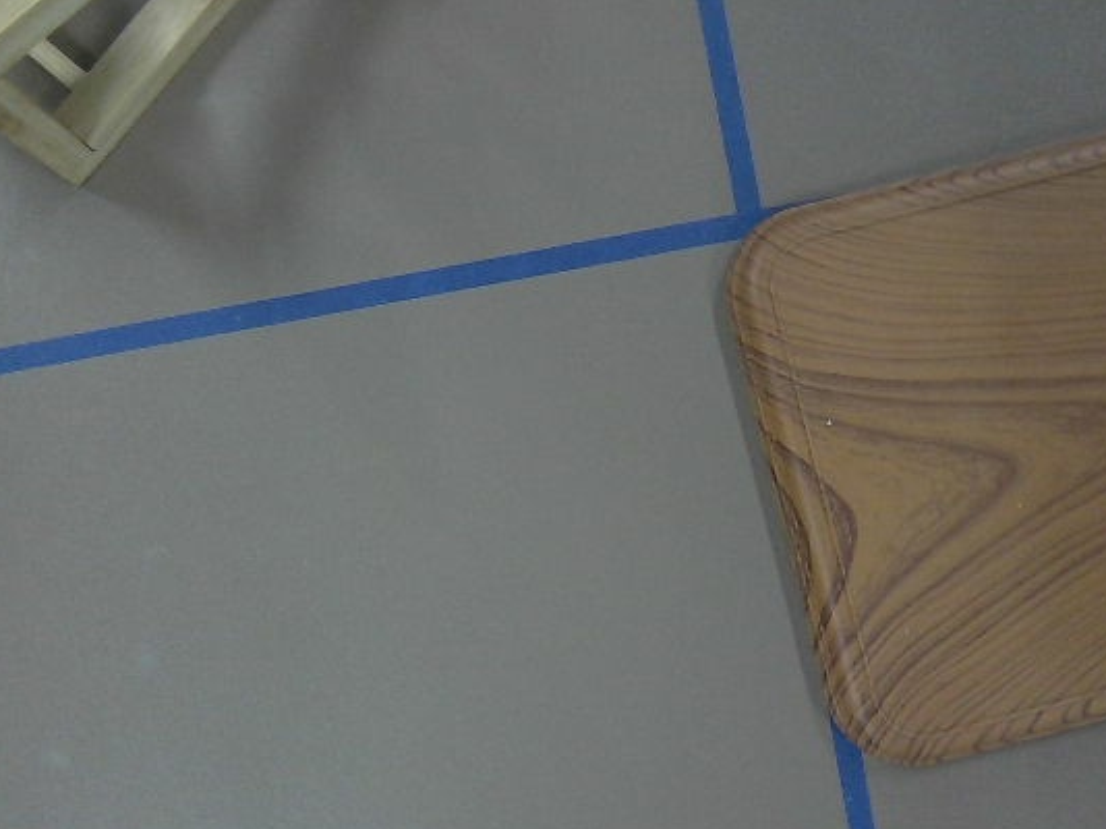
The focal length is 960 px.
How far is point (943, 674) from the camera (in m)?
0.36
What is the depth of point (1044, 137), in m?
0.38
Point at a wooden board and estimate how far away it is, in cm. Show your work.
Pixel: (953, 336)
Opposite edges: (939, 176), (1075, 723)
Apparent size = √((1075 - 939)² + (723 - 176)²) = 564 px
Actual size ≈ 21.3 cm
Depth = focal length × actual size / apparent size = 960 × 21.3 / 564 = 36.3 cm
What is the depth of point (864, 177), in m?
0.38
